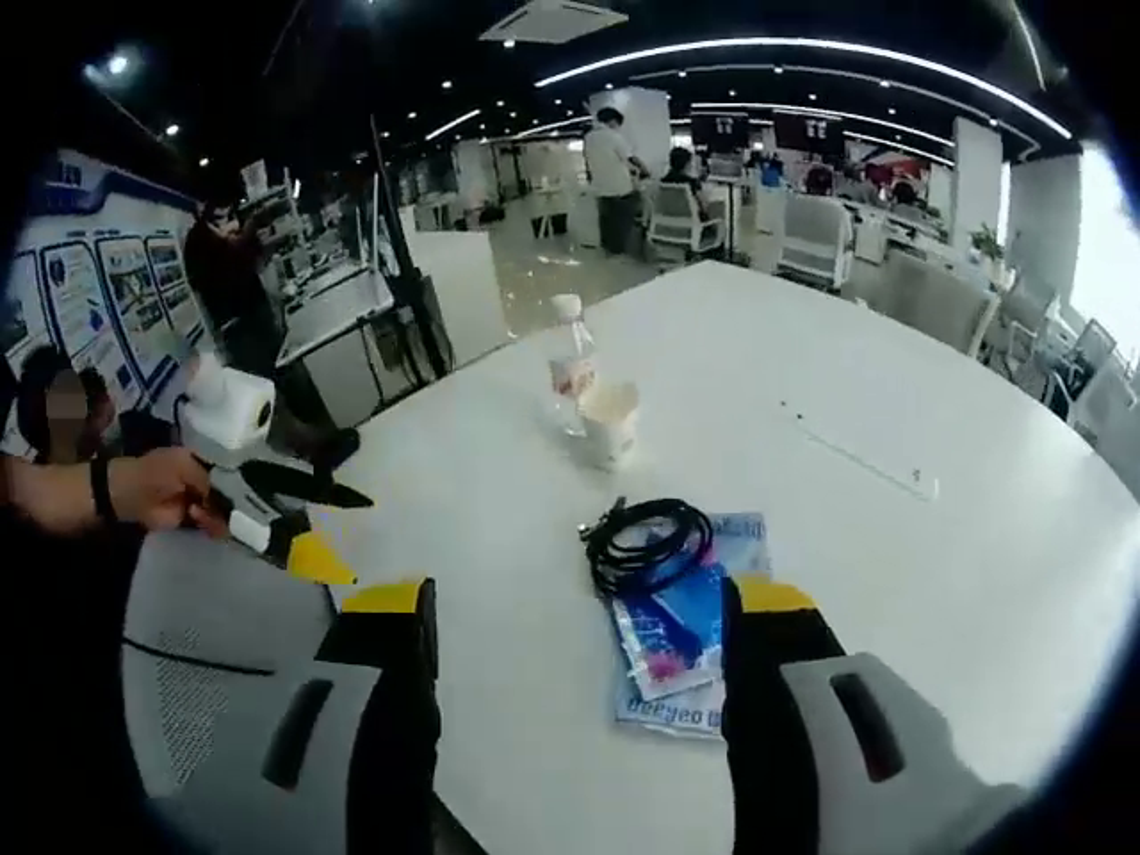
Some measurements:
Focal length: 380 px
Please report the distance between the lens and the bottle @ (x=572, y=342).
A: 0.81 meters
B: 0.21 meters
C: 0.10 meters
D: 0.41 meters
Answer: D
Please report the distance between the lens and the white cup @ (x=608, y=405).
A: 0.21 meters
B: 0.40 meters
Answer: B
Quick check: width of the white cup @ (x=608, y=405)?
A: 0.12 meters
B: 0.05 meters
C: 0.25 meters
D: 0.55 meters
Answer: B
